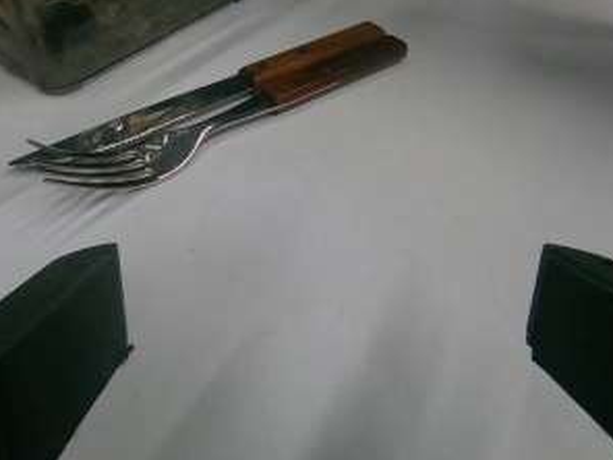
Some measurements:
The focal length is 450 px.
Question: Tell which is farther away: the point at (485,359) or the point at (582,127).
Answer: The point at (582,127).

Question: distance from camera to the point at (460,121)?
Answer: Around 9.0 inches.

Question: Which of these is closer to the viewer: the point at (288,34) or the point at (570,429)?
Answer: The point at (570,429).

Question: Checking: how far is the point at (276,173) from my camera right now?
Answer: Around 7.2 inches.

